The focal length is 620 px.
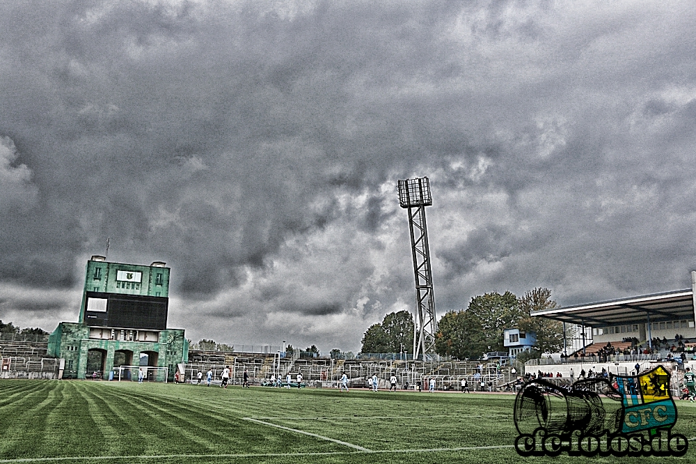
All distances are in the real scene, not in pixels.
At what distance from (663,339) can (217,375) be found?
1970 inches

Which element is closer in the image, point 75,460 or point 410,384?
point 75,460

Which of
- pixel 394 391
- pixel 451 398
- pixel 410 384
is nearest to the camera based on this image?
pixel 451 398

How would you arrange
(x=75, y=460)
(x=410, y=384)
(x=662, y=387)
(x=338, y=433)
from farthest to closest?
(x=410, y=384) > (x=338, y=433) > (x=75, y=460) > (x=662, y=387)

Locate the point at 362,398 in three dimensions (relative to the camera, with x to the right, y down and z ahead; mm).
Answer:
(688, 7636, 28547)

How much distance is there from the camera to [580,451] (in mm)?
6934

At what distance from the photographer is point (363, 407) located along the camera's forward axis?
19.5 m

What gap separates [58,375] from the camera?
70.5 metres

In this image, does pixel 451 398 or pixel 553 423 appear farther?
pixel 451 398

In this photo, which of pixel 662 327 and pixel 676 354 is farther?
pixel 662 327

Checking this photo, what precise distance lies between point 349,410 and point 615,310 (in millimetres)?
56479

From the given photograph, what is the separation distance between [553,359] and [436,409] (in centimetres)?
4695

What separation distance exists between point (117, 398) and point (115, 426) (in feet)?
40.3

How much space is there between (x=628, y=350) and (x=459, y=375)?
15829 millimetres

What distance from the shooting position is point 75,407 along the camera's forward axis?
16562 mm

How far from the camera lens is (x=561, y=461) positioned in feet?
23.9

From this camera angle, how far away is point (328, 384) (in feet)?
200

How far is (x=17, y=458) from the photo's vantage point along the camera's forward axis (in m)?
7.55

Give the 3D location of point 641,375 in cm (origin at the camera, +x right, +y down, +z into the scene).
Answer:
(300, 146, 635)

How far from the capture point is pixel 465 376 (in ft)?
182

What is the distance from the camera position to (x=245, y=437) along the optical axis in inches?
391

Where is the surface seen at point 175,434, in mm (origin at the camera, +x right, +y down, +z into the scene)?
(-2842, 3322, 10195)

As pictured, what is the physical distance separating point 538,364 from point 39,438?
2313 inches
